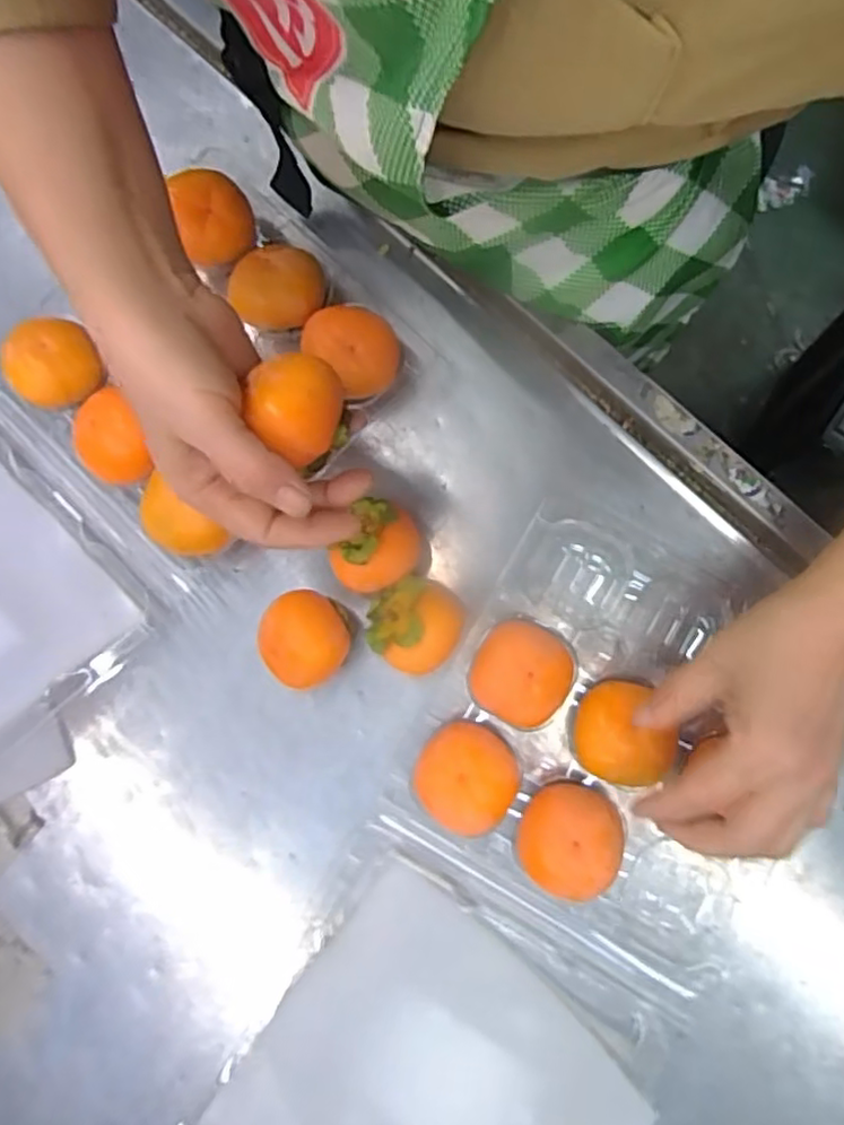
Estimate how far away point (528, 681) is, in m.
0.380
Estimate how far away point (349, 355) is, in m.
0.408
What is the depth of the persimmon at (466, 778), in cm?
39.6
